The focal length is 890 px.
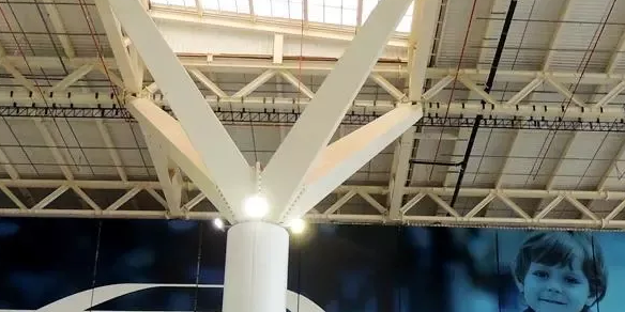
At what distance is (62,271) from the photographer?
2605cm

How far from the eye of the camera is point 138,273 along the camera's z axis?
25.9 meters

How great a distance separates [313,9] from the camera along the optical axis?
19.7m

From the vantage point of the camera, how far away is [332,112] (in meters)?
13.5

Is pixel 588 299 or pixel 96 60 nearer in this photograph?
pixel 96 60

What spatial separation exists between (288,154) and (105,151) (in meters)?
11.9

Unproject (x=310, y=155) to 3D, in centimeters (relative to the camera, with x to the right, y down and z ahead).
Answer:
(-2, -1, 1382)

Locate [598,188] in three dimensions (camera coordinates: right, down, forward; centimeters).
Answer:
(837, 96, 2562)

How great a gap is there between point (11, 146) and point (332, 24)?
989 centimetres

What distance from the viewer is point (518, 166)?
24500 millimetres

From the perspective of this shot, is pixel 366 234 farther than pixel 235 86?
Yes

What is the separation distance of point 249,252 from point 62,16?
7528mm

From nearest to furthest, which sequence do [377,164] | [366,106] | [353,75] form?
[353,75]
[366,106]
[377,164]

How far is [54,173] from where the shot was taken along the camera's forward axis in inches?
1031

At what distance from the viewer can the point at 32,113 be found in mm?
19923

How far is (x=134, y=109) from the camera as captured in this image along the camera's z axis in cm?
1827

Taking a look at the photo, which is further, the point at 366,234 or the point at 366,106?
the point at 366,234

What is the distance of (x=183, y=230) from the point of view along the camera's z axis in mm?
26235

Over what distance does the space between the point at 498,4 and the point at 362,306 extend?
11.0 meters

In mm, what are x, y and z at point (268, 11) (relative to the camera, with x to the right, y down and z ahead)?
(-989, -3269, 20163)

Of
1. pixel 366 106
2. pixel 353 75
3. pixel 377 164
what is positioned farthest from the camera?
pixel 377 164

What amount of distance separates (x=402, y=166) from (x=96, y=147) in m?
8.20

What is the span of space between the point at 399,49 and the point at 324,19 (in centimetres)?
182
